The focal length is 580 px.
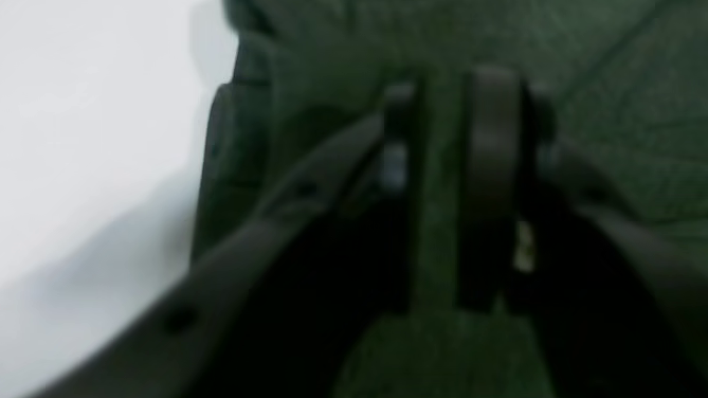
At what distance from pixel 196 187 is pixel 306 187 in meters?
0.083

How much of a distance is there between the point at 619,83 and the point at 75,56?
16.6 cm

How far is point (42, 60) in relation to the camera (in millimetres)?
153

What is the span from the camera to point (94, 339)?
0.558 feet

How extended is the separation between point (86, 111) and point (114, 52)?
0.65 inches

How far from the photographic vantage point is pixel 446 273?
18.6cm

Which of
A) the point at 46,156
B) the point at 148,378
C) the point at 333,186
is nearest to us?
the point at 148,378

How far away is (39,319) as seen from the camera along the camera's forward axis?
0.166m

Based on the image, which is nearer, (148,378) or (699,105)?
(148,378)

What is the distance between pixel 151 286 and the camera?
171 mm

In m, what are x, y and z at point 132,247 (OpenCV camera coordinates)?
(-0.057, 0.012, 0.168)

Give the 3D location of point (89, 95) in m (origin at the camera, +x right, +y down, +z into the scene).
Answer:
(-0.065, -0.027, 0.157)

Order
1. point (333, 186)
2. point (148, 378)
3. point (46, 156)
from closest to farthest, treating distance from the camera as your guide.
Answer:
point (148, 378) → point (333, 186) → point (46, 156)

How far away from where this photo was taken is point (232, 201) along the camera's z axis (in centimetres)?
16.6

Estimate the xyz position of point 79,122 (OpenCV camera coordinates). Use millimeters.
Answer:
(-67, -20, 158)

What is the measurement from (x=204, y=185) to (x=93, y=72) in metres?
0.039

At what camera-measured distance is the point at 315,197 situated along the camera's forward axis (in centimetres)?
8.9

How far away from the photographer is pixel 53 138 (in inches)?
6.20

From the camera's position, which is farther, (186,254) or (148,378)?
(186,254)

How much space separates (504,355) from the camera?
195 millimetres

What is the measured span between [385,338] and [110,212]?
85 mm
